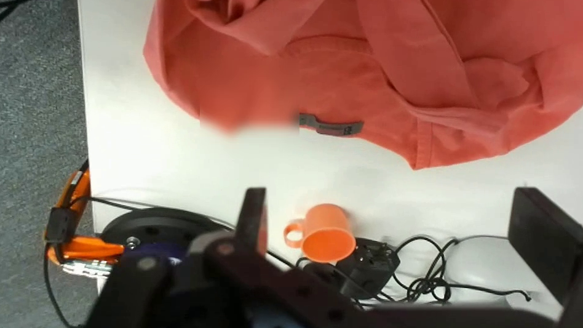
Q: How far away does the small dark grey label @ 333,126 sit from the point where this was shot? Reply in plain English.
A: About 42cm from the camera.
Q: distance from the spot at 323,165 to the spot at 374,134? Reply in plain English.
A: Somewhere around 7cm.
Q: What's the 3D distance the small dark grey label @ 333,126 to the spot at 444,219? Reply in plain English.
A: Around 21cm, point to point.
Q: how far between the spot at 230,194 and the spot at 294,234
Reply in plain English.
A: It comes to 9cm.
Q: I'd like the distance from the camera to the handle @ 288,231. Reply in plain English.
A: About 52cm.
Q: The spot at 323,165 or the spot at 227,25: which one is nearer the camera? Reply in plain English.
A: The nearer one is the spot at 227,25.
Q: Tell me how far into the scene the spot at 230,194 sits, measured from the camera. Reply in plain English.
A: The depth is 49cm.
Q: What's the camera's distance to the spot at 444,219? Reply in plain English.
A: Depth: 53cm.
